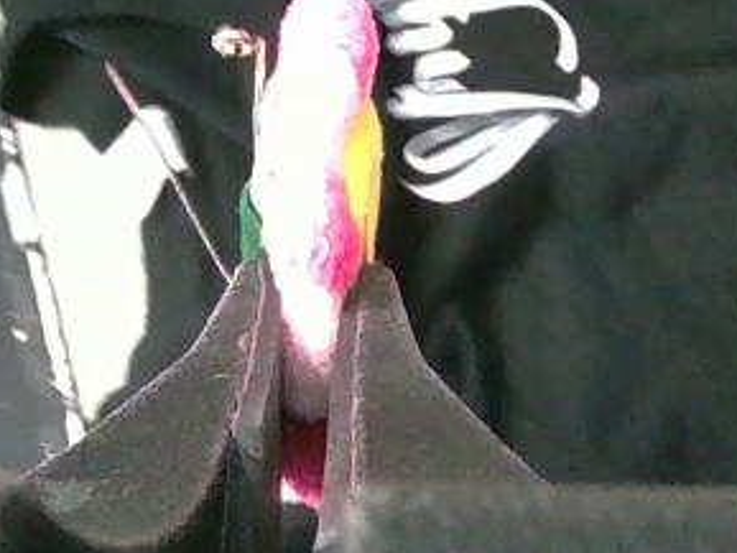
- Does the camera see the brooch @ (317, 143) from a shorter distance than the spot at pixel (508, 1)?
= yes
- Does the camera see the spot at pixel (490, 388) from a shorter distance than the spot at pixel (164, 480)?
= no
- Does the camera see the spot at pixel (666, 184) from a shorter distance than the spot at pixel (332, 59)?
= no
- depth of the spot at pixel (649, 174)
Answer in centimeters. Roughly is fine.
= 24
